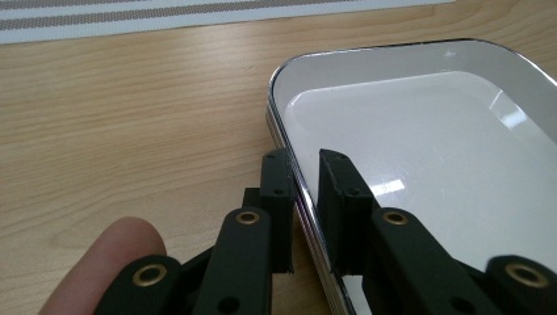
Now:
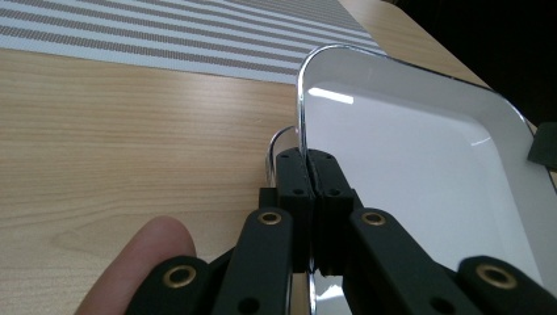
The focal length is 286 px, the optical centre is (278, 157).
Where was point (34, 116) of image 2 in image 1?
[9, 115]
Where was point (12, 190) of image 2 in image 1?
[2, 198]
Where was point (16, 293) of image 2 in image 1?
[26, 299]
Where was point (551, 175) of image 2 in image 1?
out of view
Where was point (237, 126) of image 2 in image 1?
[227, 80]
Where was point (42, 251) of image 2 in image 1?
[43, 254]
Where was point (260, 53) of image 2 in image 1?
out of view
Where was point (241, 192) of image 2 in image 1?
[241, 153]
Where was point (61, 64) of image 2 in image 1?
[25, 53]
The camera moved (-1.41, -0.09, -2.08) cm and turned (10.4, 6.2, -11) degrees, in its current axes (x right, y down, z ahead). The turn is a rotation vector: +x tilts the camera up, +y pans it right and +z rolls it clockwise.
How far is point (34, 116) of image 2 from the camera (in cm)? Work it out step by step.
Same point in image 1: (9, 115)
Lens distortion: small
Corrected for the turn = (9, 115) rotated by (-10.4, -6.2, 11) degrees = (-37, 107)
Disparity in x = -37 − 34 = -71 px
Pixels from centre = -37 − 278 = -315 px
Depth = (focal length × move right − pixels from centre × move ahead) / disparity = (286 × (-1.41) − (-315) × (-2.08)) / (-71) = (-403.26 − 655.2) / (-71) = -1058.46 / (-71) = 14.9 cm
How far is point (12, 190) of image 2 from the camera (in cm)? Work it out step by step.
Same point in image 1: (2, 198)
Lens distortion: small
Corrected for the turn = (2, 198) rotated by (-10.4, -6.2, 11) degrees = (-83, 195)
Disparity in x = -83 − 12 = -95 px
Pixels from centre = -83 − 278 = -361 px
Depth = (focal length × move right − pixels from centre × move ahead) / disparity = (286 × (-1.41) − (-361) × (-2.08)) / (-95) = (-403.26 − 750.88) / (-95) = -1154.14 / (-95) = 12.1 cm
